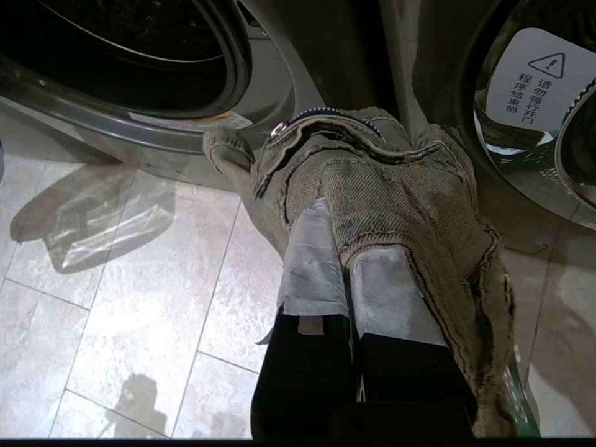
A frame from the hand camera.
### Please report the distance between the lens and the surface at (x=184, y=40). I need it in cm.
58.5cm

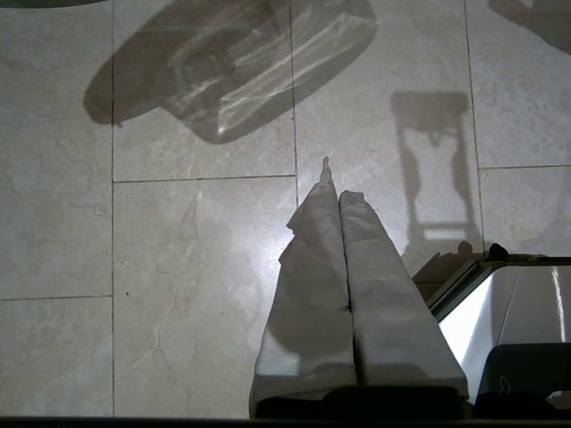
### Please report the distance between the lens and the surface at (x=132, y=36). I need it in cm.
73.3cm

